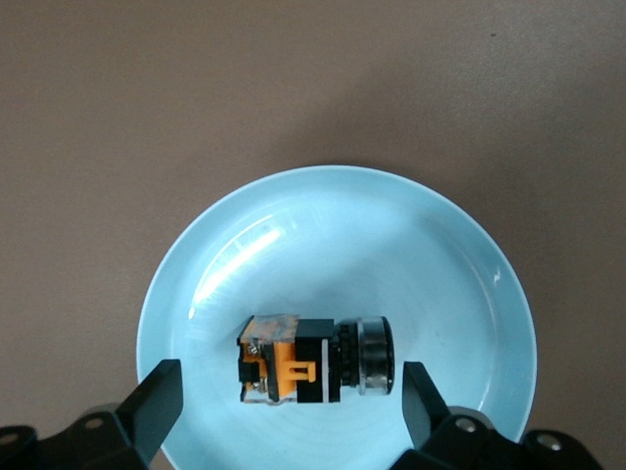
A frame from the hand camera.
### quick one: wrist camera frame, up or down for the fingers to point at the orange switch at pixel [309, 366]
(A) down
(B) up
(B)

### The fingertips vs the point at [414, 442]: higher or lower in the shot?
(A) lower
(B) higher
(B)

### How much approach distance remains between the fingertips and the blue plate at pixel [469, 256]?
1.4 centimeters.

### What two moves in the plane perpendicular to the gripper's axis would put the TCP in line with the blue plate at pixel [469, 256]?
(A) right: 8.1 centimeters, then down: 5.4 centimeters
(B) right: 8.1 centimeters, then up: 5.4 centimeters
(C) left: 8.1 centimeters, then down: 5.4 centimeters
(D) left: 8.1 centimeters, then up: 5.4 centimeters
(B)

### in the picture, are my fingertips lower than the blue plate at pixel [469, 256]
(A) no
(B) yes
(B)

